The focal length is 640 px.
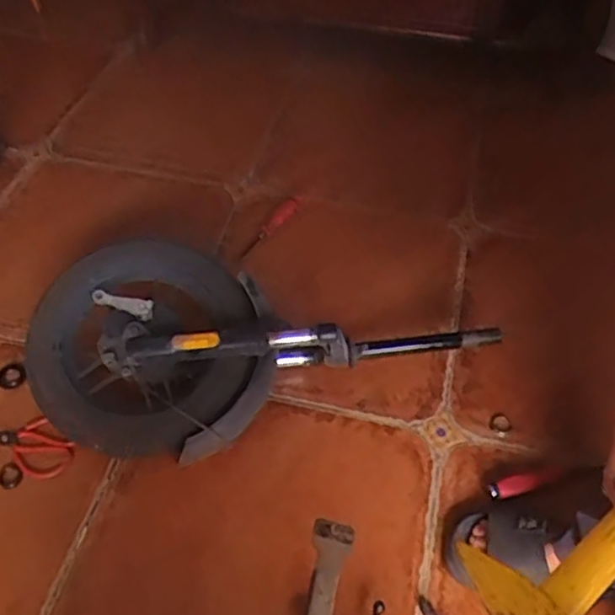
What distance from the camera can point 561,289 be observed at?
1212 mm

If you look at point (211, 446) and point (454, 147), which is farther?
point (454, 147)

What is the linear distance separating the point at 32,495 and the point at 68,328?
251 millimetres

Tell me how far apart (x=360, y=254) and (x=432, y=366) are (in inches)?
12.57

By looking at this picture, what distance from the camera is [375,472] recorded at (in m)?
0.990

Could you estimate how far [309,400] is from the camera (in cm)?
106.6

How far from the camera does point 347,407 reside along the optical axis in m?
1.056

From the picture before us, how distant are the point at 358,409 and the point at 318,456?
102 mm

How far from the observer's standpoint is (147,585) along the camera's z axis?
0.895 metres

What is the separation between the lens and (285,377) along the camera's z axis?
109.5cm

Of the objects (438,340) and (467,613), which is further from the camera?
(438,340)

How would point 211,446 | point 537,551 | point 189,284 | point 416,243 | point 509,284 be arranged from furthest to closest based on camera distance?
point 416,243 → point 509,284 → point 189,284 → point 211,446 → point 537,551

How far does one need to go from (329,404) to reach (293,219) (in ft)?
1.323

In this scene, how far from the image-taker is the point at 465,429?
1034 millimetres

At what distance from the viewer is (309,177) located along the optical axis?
4.536 feet

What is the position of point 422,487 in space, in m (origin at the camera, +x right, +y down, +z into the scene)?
(0.175, 0.274, 0.977)

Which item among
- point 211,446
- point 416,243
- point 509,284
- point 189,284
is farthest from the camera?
point 416,243

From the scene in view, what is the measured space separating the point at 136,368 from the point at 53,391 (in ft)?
0.449

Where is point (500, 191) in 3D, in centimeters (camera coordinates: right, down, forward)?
(44.2, -26.5, 146.9)

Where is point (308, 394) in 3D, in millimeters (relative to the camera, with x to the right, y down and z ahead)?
(2, 146, 1074)

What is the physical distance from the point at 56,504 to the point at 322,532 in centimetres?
56.9

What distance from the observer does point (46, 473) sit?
3.187 ft

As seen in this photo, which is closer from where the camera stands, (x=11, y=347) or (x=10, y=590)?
(x=10, y=590)
